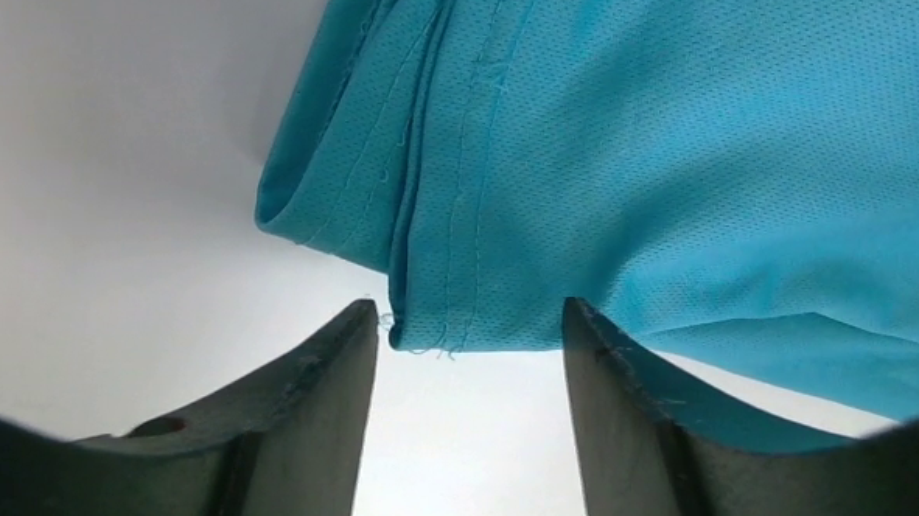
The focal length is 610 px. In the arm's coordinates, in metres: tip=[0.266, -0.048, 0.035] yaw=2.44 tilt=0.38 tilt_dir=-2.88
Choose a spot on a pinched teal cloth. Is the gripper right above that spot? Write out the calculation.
Pinched teal cloth: pixel (653, 90)
Going straight down, the gripper lands at: (466, 309)
Gap right in the picture ≈ 0.049 m
Gap up in the picture ≈ 0.047 m
Picture right, in the arm's axes = (cos(yaw), sin(yaw)) = (cos(2.44), sin(2.44)) = (-0.764, 0.645)
Picture up, in the arm's axes = (-sin(yaw), cos(yaw)) = (-0.645, -0.764)
Move = gap right × picture right + gap up × picture up = 0.049 × (-0.764, 0.645) + 0.047 × (-0.645, -0.764) = (-0.068, -0.004) m
Target = tip + move = (0.266, -0.048) + (-0.068, -0.004) = (0.198, -0.052) m
Distance to move = √((-0.068)² + (-0.004)²) = 0.068 m
Lined up (within 0.02 m)? 0.068 ≥ 0.02, so no
